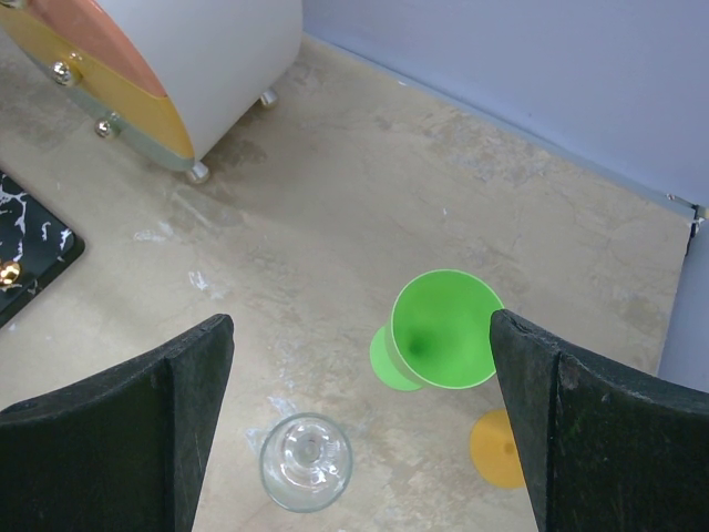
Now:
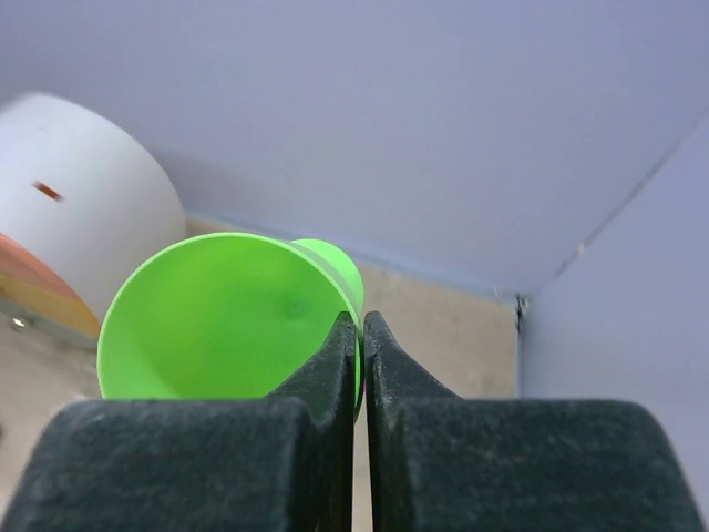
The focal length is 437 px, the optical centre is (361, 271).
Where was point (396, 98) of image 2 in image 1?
out of view
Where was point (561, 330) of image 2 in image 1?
out of view
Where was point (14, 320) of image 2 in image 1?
[99, 125]
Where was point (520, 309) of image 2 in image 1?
[694, 223]
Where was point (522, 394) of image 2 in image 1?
[675, 327]
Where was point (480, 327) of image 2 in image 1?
[640, 236]
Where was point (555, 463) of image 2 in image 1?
on the gripper
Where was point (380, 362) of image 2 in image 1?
on the gripper
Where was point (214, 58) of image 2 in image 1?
out of view
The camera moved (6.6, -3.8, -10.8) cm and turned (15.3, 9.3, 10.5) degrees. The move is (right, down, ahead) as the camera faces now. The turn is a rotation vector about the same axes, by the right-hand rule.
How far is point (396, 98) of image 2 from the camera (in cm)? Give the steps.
Same point in image 1: out of view, so can't triangulate
Depth: about 50.8 cm
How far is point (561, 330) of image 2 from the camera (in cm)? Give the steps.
Same point in image 1: out of view, so can't triangulate
Depth: about 62.0 cm
